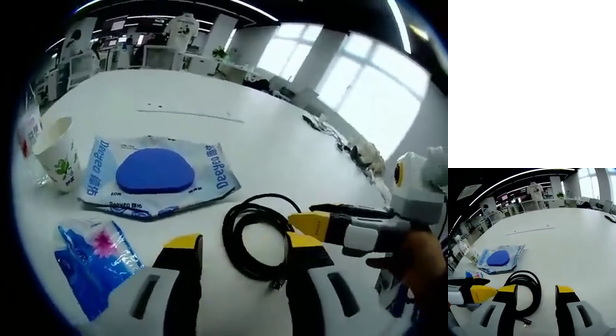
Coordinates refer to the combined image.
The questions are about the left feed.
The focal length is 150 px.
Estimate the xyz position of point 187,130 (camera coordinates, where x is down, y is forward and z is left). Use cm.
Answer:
(-8.5, 28.2, 10.6)

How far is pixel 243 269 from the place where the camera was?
14.0cm

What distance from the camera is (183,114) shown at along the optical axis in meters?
0.33

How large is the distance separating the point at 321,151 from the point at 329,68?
2503mm

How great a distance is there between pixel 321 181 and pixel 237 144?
248 millimetres

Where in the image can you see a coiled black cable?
(253, 240)

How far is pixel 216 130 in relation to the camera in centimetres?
32.3

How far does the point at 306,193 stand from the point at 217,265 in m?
0.23

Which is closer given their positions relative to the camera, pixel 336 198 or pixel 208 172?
pixel 208 172

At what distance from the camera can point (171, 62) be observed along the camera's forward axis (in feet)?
3.96

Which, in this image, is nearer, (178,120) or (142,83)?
(178,120)

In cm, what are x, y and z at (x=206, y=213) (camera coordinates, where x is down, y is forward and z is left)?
(5.1, 17.9, 4.1)

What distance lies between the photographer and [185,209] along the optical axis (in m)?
0.17

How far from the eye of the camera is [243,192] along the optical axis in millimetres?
226

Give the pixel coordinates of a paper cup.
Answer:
(59, 153)

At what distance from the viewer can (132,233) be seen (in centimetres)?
11.9

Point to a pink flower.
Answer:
(104, 242)

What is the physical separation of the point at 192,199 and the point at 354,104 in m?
2.52

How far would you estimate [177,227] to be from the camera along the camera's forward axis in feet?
0.49

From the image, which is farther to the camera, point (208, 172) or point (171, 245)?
point (208, 172)

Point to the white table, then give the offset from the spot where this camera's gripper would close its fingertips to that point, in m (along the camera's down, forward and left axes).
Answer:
(210,133), offset (-0.135, 0.183, 0.059)
